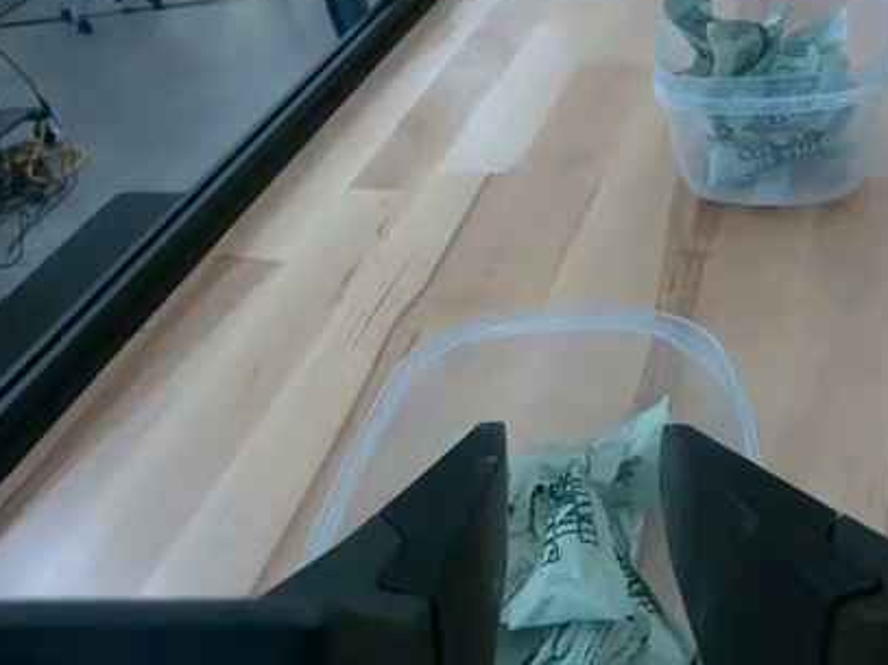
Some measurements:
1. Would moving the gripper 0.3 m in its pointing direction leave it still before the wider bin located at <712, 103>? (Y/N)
N
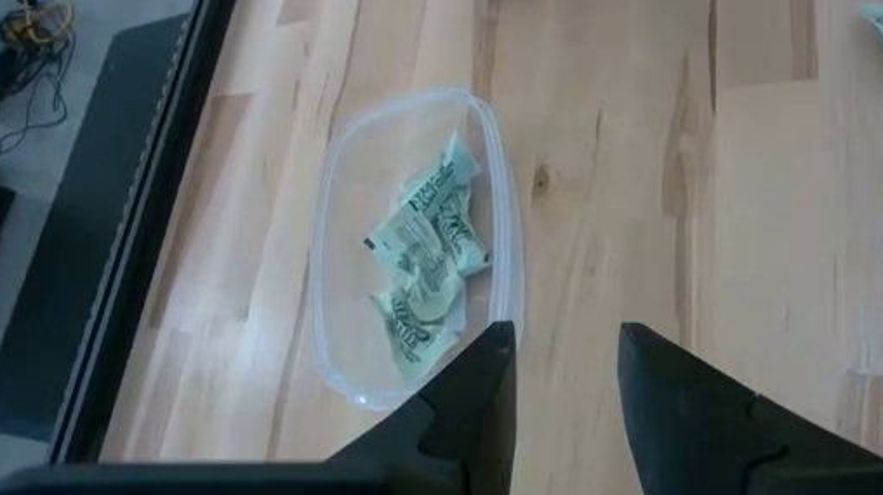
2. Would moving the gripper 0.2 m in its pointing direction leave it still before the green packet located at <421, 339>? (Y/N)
N
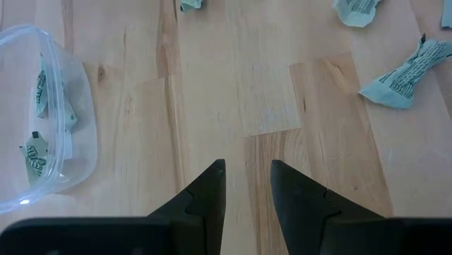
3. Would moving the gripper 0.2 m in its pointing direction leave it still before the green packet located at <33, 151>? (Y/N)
N
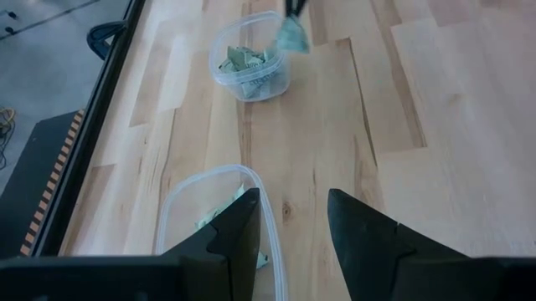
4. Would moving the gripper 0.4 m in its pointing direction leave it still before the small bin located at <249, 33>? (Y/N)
N
